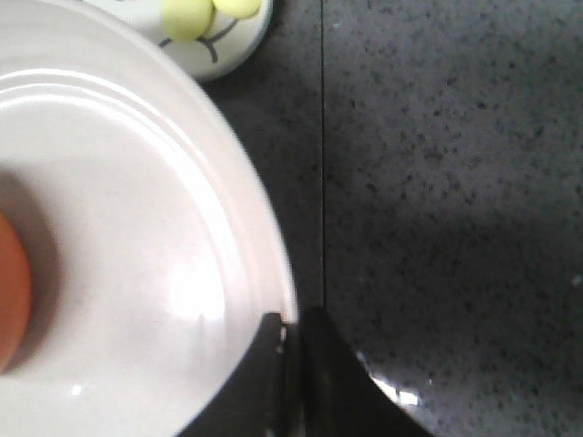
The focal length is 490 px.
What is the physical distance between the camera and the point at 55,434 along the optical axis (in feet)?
0.528

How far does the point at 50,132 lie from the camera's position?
0.535 ft

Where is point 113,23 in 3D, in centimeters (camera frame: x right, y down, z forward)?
(-4.6, -5.1, 12.9)

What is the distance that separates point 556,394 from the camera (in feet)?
0.567

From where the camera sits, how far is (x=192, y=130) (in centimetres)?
14.4

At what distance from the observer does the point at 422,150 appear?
0.190 m

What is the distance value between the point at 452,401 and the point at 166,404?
10.1 cm

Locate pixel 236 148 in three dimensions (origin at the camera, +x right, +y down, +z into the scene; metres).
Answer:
(-0.015, -0.018, 0.131)

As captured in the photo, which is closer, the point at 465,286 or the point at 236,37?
the point at 465,286

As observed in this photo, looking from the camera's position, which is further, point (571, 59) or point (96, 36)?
point (571, 59)

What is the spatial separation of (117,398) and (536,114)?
0.174 m

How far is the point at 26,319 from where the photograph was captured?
0.164m

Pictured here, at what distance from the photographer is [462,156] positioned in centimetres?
18.6

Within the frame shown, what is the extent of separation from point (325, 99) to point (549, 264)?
0.104 m

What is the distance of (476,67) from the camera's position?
0.187 metres

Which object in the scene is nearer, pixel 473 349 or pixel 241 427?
pixel 241 427

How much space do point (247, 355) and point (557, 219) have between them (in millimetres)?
135

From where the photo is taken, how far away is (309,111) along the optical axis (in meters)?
0.203

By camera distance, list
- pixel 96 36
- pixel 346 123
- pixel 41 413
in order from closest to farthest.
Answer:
pixel 96 36 → pixel 41 413 → pixel 346 123

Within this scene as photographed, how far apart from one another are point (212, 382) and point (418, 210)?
9.7 centimetres

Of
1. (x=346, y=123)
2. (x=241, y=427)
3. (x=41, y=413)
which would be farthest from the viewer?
(x=346, y=123)

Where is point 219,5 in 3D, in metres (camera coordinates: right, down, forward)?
(-0.030, -0.088, 0.205)
